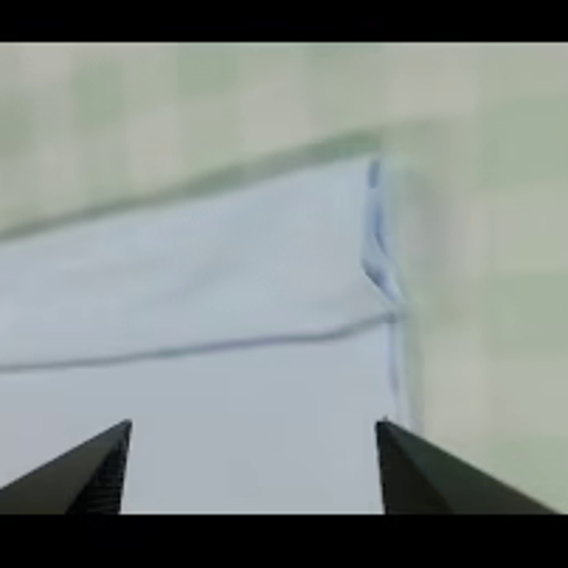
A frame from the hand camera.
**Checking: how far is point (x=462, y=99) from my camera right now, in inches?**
Somewhere near 11.3 in.

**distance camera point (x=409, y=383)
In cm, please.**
It's roughly 31.7 cm from the lens.

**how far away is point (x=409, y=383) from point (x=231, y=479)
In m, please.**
Close to 0.132 m.

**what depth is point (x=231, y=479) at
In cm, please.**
Estimated at 38.2 cm.

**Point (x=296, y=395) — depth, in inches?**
Somewhere near 13.7 in.

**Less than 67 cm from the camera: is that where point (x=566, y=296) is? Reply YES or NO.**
YES

